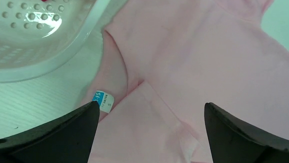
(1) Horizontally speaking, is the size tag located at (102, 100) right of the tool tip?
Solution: No
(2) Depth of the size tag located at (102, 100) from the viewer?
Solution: Approximately 0.264 m
